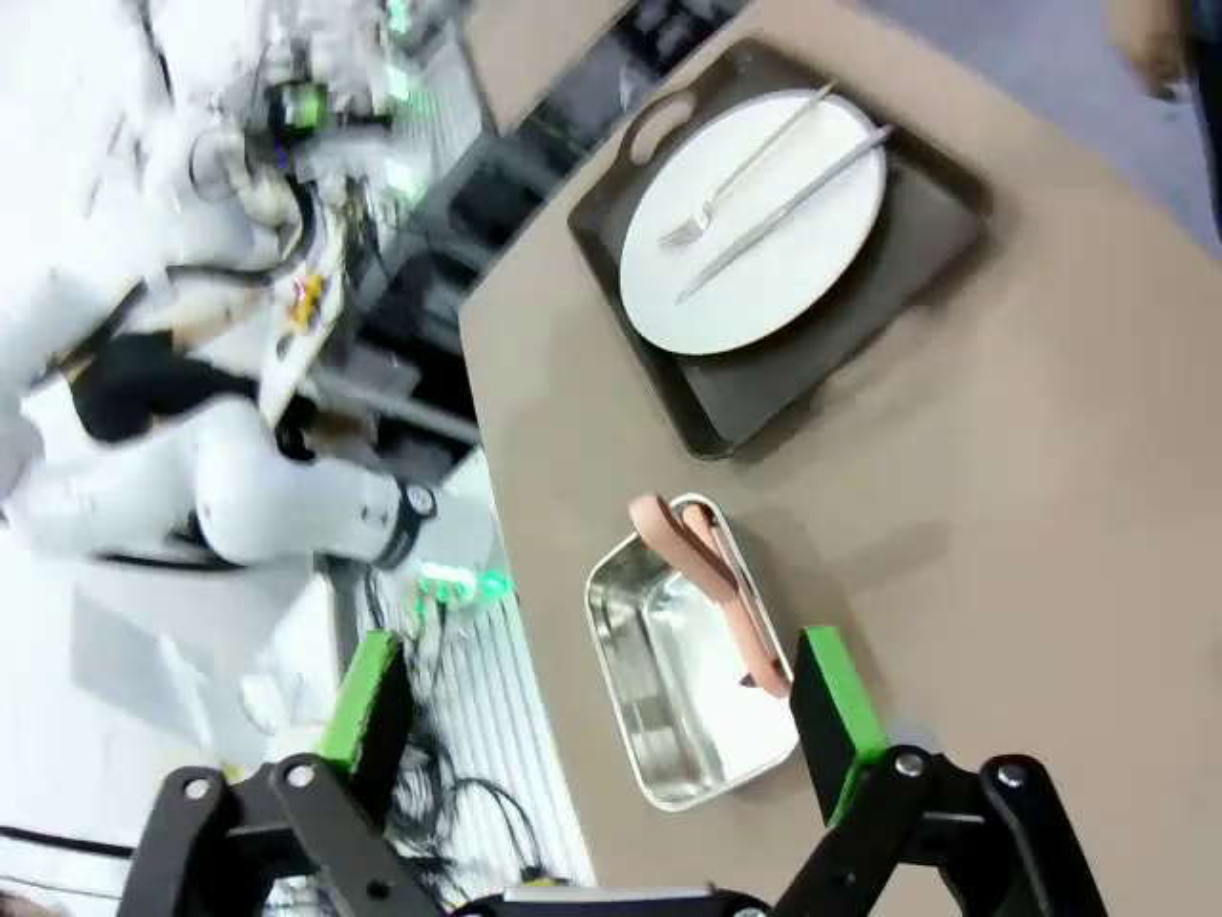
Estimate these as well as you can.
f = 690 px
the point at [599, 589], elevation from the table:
4.8 centimeters.
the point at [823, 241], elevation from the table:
1.9 centimeters.
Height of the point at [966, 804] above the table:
28.2 centimeters.
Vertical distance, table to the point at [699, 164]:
1.6 centimeters.
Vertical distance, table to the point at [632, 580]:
2.6 centimeters.
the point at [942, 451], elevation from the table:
0.0 centimeters.
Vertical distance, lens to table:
39.1 centimeters.
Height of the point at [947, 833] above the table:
28.3 centimeters.
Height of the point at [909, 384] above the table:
0.0 centimeters.
